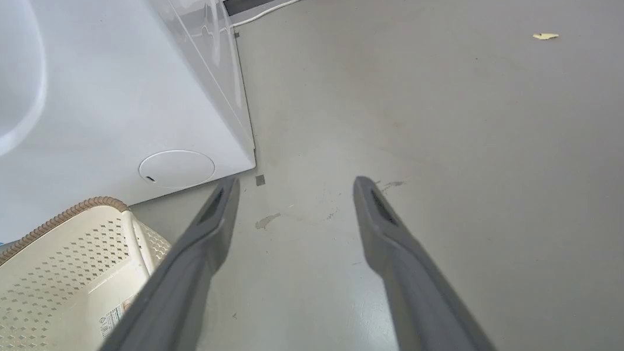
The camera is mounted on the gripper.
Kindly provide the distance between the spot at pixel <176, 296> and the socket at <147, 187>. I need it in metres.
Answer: can't see any socket
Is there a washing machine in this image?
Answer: yep
